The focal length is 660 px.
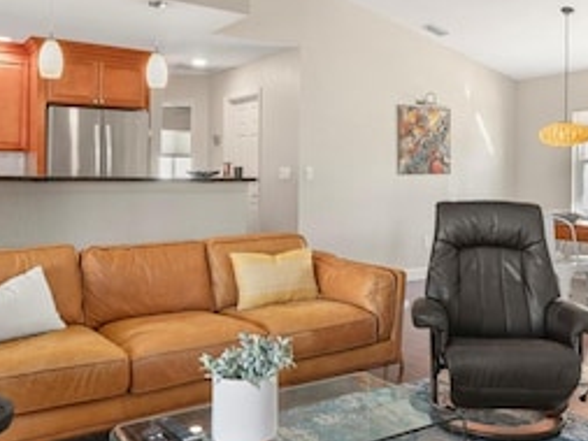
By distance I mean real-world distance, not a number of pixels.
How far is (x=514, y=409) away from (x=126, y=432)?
163 cm

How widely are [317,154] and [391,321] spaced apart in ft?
10.1

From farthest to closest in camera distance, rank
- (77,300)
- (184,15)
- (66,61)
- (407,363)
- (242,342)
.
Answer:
(66,61)
(184,15)
(407,363)
(77,300)
(242,342)

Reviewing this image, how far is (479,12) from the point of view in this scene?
236 inches

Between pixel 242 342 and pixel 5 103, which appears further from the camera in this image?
pixel 5 103

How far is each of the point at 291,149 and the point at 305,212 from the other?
62cm

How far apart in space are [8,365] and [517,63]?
21.0 ft

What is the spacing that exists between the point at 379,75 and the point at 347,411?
4895 mm

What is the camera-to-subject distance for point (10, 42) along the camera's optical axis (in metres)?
6.30

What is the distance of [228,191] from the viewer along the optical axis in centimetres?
478

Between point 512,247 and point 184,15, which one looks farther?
point 184,15

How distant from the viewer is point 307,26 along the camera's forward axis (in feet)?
20.3

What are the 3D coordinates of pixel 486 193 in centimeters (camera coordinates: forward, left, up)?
(783, -238, 34)

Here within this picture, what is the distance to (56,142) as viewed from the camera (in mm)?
6208

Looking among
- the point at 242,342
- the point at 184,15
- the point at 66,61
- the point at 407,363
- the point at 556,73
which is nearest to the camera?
the point at 242,342

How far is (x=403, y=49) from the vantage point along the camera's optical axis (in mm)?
6863

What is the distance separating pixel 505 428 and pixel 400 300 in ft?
3.02

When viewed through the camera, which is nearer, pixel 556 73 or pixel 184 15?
pixel 184 15

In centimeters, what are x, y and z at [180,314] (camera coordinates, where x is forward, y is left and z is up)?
(344, 55, -46)

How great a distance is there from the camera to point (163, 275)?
11.6 ft

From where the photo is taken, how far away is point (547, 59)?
275 inches

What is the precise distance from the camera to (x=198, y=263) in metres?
3.64

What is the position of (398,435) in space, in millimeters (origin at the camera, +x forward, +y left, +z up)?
(2174, -353, -694)
